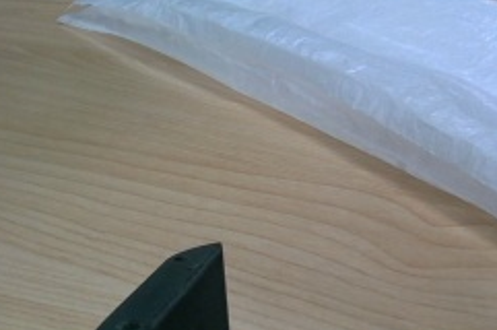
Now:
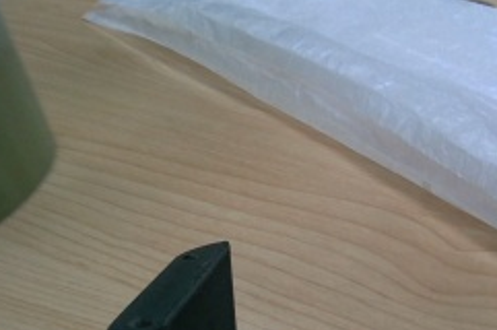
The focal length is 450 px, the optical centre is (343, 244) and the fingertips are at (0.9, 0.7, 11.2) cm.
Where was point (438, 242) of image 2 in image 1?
[413, 219]
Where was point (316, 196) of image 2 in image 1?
[294, 182]
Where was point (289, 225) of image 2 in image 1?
[268, 211]
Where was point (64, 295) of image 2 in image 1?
[50, 289]
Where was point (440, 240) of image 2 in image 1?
[415, 217]
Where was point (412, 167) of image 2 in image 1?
[387, 148]
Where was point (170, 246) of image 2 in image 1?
[152, 237]
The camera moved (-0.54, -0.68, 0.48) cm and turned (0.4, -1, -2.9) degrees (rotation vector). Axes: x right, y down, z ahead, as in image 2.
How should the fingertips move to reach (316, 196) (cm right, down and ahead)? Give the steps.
In image 1: (294, 182)
Lens distortion: small
Without the rotation = (294, 182) rotated by (-0.4, 1, 2.9) degrees = (305, 183)
Parallax in y = 183 - 196 = -13 px
Pixels from centre = 183 - 244 = -61 px
Depth = (focal length * move down - pixels from centre * move ahead) / parallax = (450 * (-0.68) - (-61) * 0.48) / (-13) = (-306 - (-29.28)) / (-13) = -276.72 / (-13) = 21.3 cm
Right of the camera = (x - centre x) * depth / focal length = (316 - 343) * 21.3 / 450 = -1.3 cm
Down from the camera = (y - centre y) * depth / focal length = (196 - 244) * 21.3 / 450 = -2.3 cm
From the fingertips = (right, down, depth) - fingertips = (-1.3, -2.3, 21.3) - (0.9, 0.7, 11.2) = (-2.2, -3.0, 10.1) cm
Between the fingers? no
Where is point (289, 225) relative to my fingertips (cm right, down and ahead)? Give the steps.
In image 1: (268, 211)
Lens distortion: small
Without the rotation = (268, 211) rotated by (-0.4, 1, 2.9) degrees = (278, 211)
Parallax in y = 211 - 225 = -14 px
Pixels from centre = 211 - 244 = -33 px
Depth = (focal length * move down - pixels from centre * move ahead) / parallax = (450 * (-0.68) - (-33) * 0.48) / (-14) = (-306 - (-15.84)) / (-14) = -290.16 / (-14) = 20.7 cm
Right of the camera = (x - centre x) * depth / focal length = (289 - 343) * 20.7 / 450 = -2.5 cm
Down from the camera = (y - centre y) * depth / focal length = (225 - 244) * 20.7 / 450 = -0.9 cm
From the fingertips = (right, down, depth) - fingertips = (-2.5, -0.9, 20.7) - (0.9, 0.7, 11.2) = (-3.4, -1.6, 9.5) cm
Between the fingers? no
